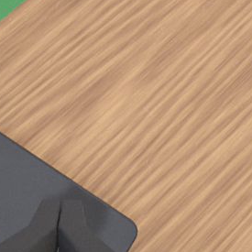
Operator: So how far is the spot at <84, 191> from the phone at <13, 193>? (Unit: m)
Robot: 0.056 m
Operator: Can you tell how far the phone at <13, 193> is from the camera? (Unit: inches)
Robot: 9.0 in
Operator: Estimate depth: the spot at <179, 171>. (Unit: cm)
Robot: 25.9 cm
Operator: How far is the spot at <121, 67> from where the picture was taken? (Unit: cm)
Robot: 26.8 cm
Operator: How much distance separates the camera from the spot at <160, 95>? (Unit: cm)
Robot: 26.8 cm
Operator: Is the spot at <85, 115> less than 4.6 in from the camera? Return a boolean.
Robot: false
